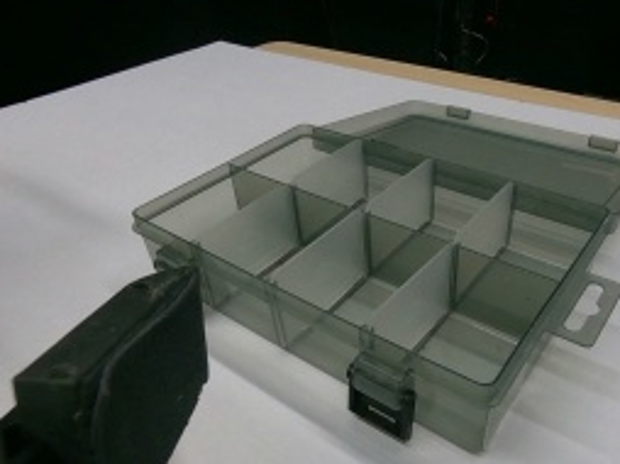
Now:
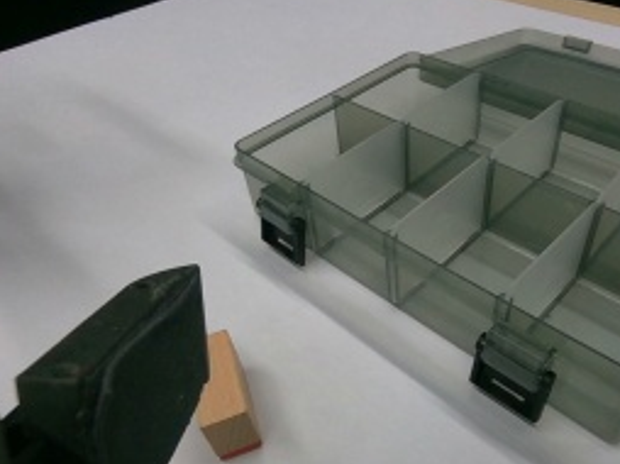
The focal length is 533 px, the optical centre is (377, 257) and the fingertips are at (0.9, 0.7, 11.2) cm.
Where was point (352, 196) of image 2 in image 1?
[246, 254]
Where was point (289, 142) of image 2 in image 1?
[187, 208]
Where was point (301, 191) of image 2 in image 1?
[192, 250]
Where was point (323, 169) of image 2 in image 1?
[213, 229]
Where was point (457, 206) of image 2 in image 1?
[336, 254]
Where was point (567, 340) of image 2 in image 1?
[427, 363]
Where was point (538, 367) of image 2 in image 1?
[398, 387]
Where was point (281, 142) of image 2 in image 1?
[180, 209]
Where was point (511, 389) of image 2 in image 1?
[383, 412]
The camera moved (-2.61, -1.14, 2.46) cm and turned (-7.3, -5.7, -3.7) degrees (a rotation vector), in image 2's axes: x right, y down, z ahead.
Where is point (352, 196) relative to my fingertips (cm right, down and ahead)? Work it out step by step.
Same point in image 1: (246, 254)
Lens distortion: small
Without the rotation = (246, 254) rotated by (7.3, 5.7, 3.7) degrees = (303, 180)
Shift in x = 303 - 352 = -49 px
Pixels from centre = 303 - 377 = -74 px
Depth = (focal length · move right - pixels from centre · move ahead) / shift = (533 · (-2.61) - (-74) · 2.46) / (-49) = (-1391.13 - (-182.04)) / (-49) = -1209.09 / (-49) = 24.7 cm
Right of the camera = (x - centre x) · depth / focal length = (352 - 377) · 24.7 / 533 = -1.2 cm
Down from the camera = (y - centre y) · depth / focal length = (196 - 257) · 24.7 / 533 = -2.8 cm
Offset = (right, down, depth) - fingertips = (-1.2, -2.8, 24.7) - (0.9, 0.7, 11.2) = (-2.1, -3.5, 13.5) cm
Between the fingers? no
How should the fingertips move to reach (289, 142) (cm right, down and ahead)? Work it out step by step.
Same point in image 1: (187, 208)
Lens distortion: small
Without the rotation = (187, 208) rotated by (7.3, 5.7, 3.7) degrees = (247, 130)
Shift in x = 247 - 289 = -42 px
Pixels from centre = 247 - 377 = -130 px
Depth = (focal length · move right - pixels from centre · move ahead) / shift = (533 · (-2.61) - (-130) · 2.46) / (-42) = (-1391.13 - (-319.8)) / (-42) = -1071.33 / (-42) = 25.5 cm
Right of the camera = (x - centre x) · depth / focal length = (289 - 377) · 25.5 / 533 = -4.2 cm
Down from the camera = (y - centre y) · depth / focal length = (142 - 257) · 25.5 / 533 = -5.5 cm
Offset = (right, down, depth) - fingertips = (-4.2, -5.5, 25.5) - (0.9, 0.7, 11.2) = (-5.1, -6.2, 14.3) cm
Between the fingers? no
